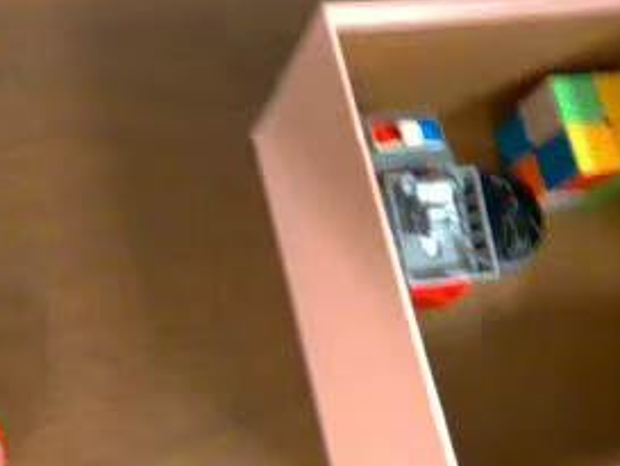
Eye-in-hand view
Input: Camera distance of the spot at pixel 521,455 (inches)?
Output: 14.1 in
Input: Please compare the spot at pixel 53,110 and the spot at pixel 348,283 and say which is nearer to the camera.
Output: the spot at pixel 348,283
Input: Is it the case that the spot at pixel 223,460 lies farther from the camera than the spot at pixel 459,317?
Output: nope
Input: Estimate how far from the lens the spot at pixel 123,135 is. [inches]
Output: 14.2 in
